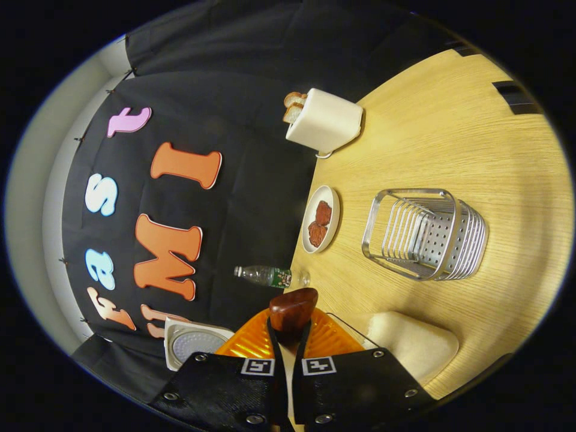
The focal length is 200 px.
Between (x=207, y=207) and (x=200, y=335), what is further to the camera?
(x=207, y=207)

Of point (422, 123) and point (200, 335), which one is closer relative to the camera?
point (422, 123)

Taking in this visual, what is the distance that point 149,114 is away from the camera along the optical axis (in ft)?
1.805

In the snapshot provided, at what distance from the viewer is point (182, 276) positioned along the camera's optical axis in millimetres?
642

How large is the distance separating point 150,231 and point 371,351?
30.79 inches

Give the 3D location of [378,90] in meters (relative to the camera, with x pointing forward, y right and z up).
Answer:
(0.363, 0.242, 0.380)

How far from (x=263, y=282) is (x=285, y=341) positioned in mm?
406

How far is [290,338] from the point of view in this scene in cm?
9.5

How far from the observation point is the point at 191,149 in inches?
24.43

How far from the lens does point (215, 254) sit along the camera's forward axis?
67.2 cm

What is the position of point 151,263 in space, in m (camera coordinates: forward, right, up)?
(0.601, -0.545, -0.213)

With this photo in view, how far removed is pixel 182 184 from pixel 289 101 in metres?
0.493

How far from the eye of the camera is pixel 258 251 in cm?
71.3

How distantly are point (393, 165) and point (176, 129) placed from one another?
75.5 cm

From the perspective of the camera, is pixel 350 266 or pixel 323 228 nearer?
pixel 350 266

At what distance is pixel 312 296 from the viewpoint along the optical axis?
0.102 meters

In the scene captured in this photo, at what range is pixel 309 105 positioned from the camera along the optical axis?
354 mm

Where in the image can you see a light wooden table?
[452,138]
